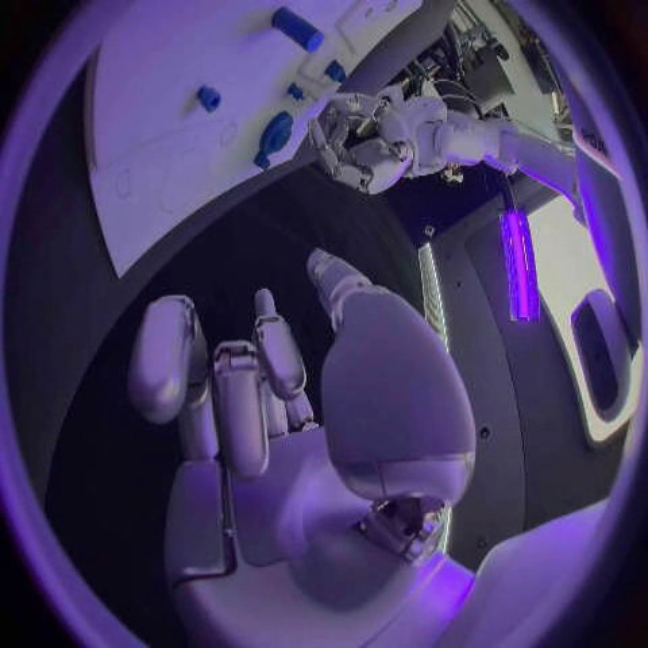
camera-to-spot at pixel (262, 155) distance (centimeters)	23.7
